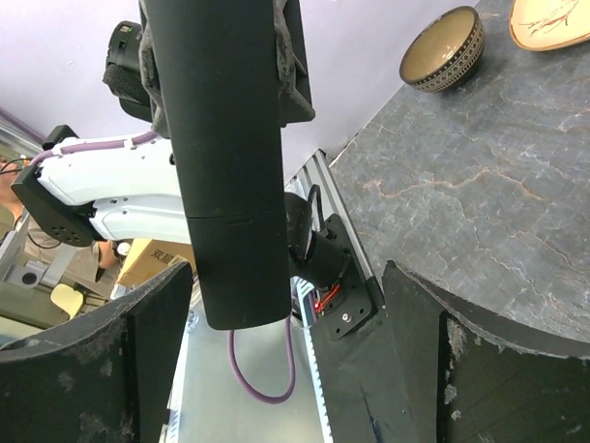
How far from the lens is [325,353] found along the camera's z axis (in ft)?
1.504

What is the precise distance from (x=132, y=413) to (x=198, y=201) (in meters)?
0.070

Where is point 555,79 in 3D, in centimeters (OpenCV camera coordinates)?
(26.7, -14.5, 38.7)

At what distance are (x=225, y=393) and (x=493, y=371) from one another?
0.594 m

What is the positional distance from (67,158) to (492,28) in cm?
55.1

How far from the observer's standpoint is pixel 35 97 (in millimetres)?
632

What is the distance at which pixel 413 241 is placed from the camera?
43.7cm

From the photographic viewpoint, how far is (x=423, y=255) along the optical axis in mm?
415

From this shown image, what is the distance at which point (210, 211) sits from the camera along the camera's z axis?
0.449 ft

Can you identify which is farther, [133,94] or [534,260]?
[534,260]

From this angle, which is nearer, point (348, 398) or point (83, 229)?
point (348, 398)

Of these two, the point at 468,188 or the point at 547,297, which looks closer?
the point at 547,297

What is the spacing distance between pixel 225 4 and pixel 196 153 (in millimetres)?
46

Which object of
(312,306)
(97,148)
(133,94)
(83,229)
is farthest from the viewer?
(312,306)

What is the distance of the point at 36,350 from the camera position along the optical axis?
0.068 m

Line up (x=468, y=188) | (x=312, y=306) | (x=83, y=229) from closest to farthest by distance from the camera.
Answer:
(x=468, y=188) < (x=83, y=229) < (x=312, y=306)

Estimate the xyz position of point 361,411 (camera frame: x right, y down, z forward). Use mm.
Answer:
(67, 192, 379)

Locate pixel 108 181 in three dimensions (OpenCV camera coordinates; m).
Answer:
(-0.189, -0.041, 0.381)

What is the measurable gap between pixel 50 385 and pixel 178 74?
9.0 centimetres

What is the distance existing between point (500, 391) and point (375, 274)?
399 millimetres

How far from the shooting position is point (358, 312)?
43.8 centimetres

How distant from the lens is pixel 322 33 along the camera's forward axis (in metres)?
0.625

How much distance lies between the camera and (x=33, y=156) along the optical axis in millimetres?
662
